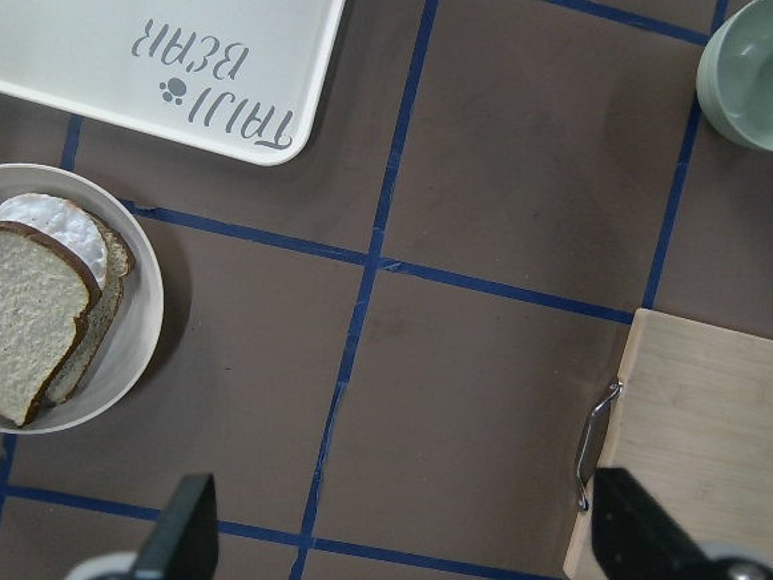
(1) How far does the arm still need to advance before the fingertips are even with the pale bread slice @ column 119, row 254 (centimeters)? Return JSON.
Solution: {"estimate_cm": 30.7}
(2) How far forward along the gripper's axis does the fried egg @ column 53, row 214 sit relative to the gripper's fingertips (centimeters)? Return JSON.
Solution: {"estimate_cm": 29.5}
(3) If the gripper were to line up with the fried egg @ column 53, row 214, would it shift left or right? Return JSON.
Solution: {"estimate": "left"}
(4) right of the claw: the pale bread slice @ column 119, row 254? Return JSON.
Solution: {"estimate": false}
